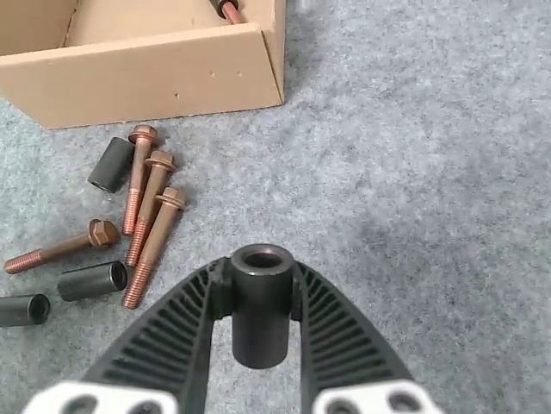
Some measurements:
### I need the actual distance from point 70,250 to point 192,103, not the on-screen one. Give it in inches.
around 4.8 in

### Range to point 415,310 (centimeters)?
around 20.4 cm

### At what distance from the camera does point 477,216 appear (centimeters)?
around 21.7 cm

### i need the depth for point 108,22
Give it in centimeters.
around 32.7 cm

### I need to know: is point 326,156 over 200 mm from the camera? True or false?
true

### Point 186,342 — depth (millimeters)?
around 92 mm

